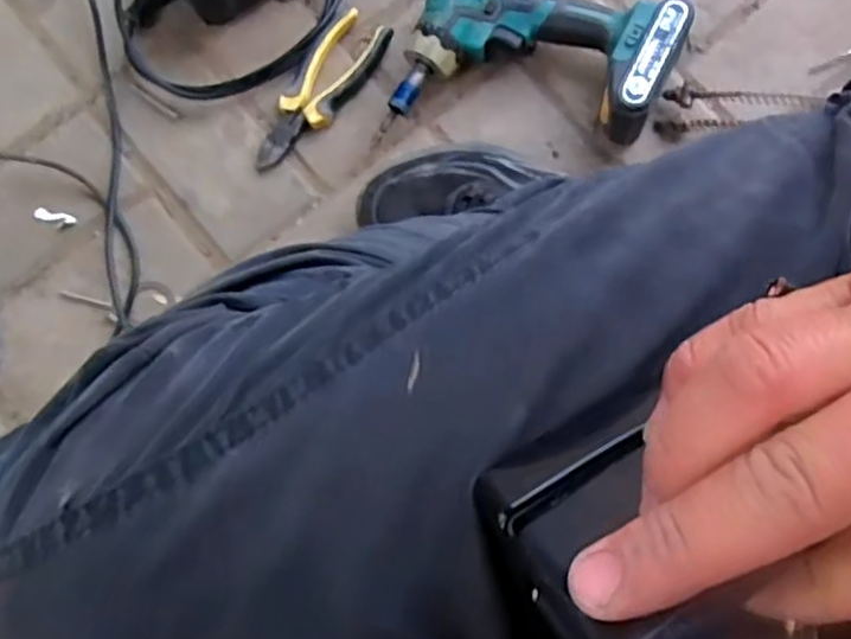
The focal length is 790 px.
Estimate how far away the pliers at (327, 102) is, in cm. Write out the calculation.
Edges: (378, 27), (267, 171)
Real size across the line of sight ≈ 15.5 cm
Size in the image = √((378 − 267)² + (171 − 27)²) = 182 px
Depth = focal length × real size / size in the image = 790 × 15.5 / 182 = 67.3 cm
